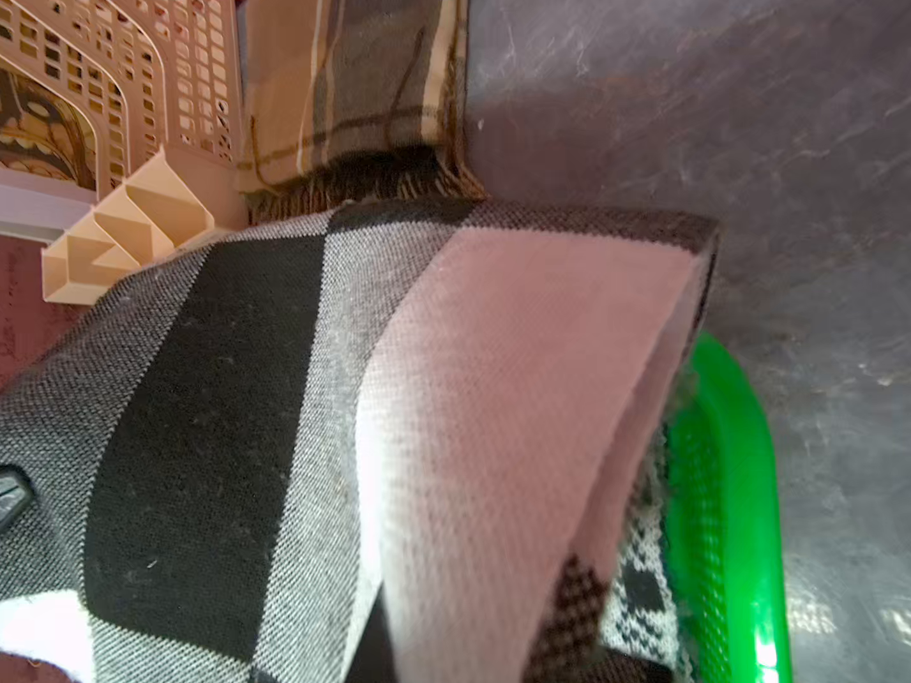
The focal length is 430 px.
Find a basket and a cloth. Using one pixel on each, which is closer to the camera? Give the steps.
Basket: pixel (721, 517), depth ≈ 17.1 cm
Cloth: pixel (351, 36), depth ≈ 38.6 cm
Depths: 17.1 < 38.6
Closer to the camera: basket
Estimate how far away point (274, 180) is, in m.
0.435
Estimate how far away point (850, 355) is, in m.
0.223
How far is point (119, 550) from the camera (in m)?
0.173
